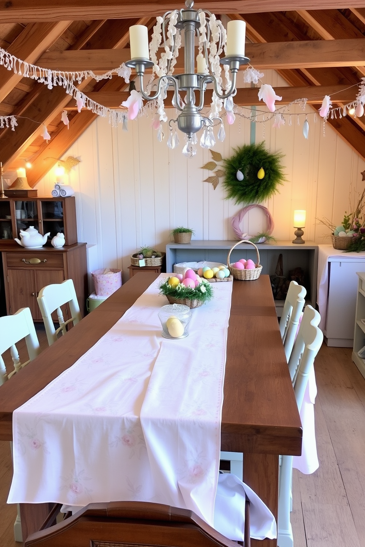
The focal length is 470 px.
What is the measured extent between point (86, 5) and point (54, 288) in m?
1.48

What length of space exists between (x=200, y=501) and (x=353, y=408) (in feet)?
6.44

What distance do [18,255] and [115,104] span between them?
1685mm

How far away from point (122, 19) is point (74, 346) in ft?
11.2

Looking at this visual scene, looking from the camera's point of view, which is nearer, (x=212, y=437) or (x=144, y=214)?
(x=212, y=437)

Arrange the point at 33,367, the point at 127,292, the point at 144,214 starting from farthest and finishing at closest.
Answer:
1. the point at 144,214
2. the point at 127,292
3. the point at 33,367

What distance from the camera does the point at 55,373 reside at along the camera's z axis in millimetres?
1697

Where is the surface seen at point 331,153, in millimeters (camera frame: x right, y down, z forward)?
(1485, -1196, 4660)

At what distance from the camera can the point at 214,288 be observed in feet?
9.45

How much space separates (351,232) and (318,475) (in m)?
2.35

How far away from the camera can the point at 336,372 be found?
3.50 meters

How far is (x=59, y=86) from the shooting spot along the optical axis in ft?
13.3

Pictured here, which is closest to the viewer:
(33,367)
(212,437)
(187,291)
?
(212,437)

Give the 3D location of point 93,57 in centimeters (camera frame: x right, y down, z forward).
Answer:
(-64, -155, 336)

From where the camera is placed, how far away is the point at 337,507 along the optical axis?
2.08 m

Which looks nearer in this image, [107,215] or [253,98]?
[253,98]

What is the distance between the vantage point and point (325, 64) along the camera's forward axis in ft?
10.4

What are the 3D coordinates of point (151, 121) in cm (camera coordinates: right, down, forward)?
(-32, -158, 485)

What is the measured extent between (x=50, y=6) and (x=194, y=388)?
2098mm

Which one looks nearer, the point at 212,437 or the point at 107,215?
the point at 212,437

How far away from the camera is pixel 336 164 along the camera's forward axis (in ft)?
15.3

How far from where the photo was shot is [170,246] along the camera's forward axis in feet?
15.2

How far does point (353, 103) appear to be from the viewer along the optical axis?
3.48 meters
